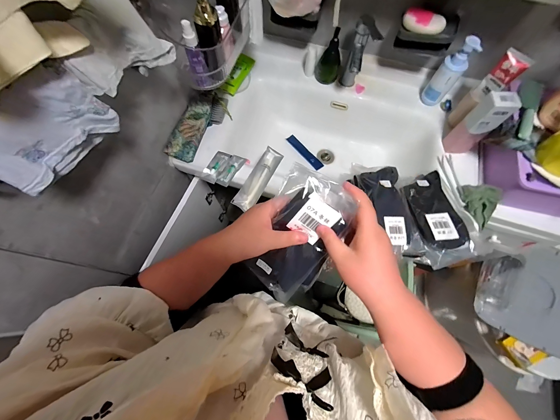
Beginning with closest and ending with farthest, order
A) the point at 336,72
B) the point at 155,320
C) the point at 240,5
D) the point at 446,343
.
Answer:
the point at 446,343 < the point at 155,320 < the point at 240,5 < the point at 336,72

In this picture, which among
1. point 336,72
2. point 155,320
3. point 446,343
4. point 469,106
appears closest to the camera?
point 446,343

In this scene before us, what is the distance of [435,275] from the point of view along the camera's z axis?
49.42 inches

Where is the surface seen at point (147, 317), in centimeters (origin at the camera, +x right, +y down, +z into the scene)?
(-14.8, 12.0, 27.3)

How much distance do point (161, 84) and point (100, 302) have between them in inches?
19.98

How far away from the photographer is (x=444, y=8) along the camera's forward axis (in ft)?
1.891

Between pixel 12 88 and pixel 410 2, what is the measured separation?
819 mm

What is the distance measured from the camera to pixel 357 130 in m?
0.804

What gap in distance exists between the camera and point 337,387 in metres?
0.210

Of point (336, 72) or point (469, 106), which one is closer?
point (469, 106)

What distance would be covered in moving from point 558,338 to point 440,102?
31.23 inches

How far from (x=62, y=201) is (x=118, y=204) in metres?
0.135

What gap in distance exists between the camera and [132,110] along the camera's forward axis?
1.710 feet

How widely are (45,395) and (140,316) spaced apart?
103mm

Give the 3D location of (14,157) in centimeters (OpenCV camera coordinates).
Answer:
(-30.3, -6.0, 28.0)

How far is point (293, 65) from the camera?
0.788m

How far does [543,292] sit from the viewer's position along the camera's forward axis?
2.617ft

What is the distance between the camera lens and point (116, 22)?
1.126ft

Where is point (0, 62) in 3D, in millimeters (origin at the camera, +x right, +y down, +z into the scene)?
(-273, -144, 240)

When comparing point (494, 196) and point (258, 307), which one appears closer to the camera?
point (258, 307)

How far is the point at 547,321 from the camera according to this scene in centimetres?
76.5

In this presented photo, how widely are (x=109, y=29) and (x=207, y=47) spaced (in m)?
0.188

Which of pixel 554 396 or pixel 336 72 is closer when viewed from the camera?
pixel 336 72
